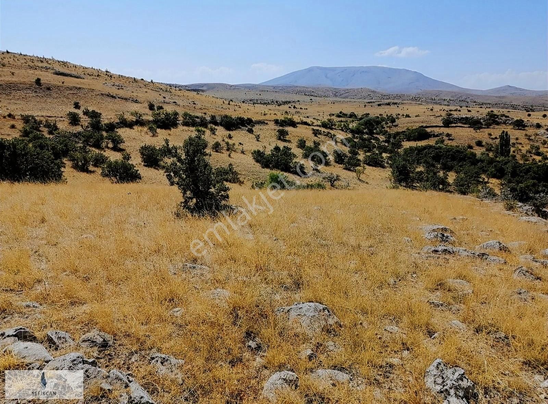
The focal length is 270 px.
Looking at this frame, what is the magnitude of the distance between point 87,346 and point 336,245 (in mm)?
4486

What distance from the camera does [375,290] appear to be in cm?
418

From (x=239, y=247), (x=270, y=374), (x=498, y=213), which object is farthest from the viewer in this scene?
(x=498, y=213)

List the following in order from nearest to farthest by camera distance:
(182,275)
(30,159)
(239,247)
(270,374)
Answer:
(270,374) → (182,275) → (239,247) → (30,159)

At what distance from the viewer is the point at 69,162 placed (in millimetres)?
16891

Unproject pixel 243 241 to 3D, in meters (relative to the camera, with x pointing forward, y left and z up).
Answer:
(5.67, 0.63, -0.83)

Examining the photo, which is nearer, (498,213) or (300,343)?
(300,343)

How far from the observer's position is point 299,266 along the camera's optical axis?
4.81 metres

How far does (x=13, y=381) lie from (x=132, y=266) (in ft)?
7.22

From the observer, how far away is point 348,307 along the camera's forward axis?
144 inches

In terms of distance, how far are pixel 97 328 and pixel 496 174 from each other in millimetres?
29801

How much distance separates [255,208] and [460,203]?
8522 mm

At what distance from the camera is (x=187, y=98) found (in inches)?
1656

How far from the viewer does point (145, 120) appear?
2741cm

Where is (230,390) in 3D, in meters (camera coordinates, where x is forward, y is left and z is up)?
(2.47, 0.39, -1.71)

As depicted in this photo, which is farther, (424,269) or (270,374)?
(424,269)

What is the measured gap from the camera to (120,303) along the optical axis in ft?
11.4

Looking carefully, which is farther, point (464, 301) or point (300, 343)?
point (464, 301)

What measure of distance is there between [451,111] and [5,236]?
7535cm

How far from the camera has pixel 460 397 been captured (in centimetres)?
242

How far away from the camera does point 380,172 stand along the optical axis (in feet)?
82.2

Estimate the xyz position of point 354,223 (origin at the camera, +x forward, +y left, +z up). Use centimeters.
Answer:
(727, -214, -56)

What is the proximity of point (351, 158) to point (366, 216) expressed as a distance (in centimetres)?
1819
